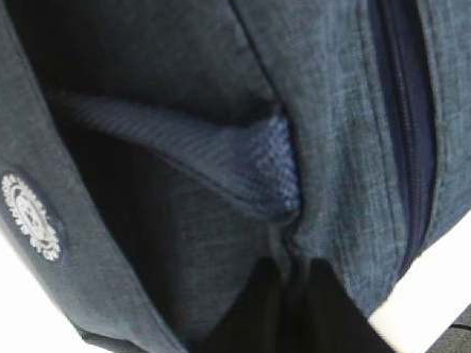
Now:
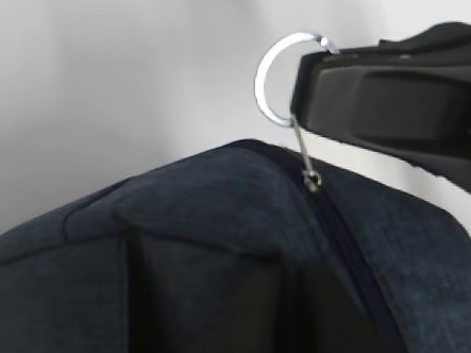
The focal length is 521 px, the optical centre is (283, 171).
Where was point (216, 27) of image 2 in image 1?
out of view
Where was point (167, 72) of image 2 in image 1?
out of view
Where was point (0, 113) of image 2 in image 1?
out of view
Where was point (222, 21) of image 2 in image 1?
out of view
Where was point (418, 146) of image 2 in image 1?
out of view
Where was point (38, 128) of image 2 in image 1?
out of view
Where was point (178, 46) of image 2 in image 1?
out of view
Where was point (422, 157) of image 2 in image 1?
out of view
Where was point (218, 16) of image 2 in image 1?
out of view
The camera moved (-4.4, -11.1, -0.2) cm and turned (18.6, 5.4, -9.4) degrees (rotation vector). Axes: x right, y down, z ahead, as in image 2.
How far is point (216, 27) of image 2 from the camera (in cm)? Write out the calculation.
Match in image 1: out of view, so can't triangulate
Depth ≈ 36.2 cm
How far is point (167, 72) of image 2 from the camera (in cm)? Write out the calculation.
Match in image 1: out of view, so can't triangulate
Depth ≈ 33.0 cm
